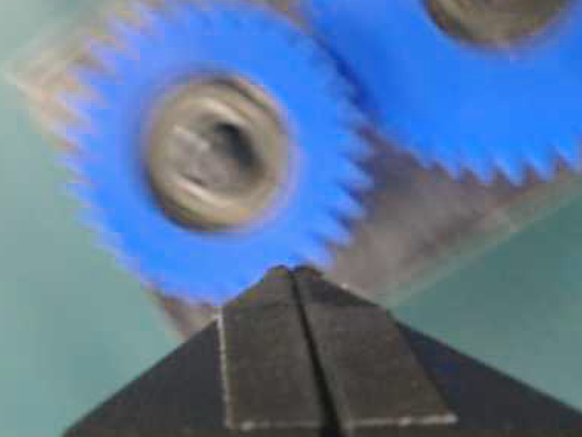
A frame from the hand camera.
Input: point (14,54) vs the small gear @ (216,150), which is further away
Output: point (14,54)
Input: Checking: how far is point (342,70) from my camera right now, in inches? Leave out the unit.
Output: 8.3
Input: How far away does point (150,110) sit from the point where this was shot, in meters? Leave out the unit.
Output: 0.211
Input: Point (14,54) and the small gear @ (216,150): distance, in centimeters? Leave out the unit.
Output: 10.3
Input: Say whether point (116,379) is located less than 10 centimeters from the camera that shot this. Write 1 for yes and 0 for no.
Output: 0
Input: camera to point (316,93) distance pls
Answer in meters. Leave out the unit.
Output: 0.204
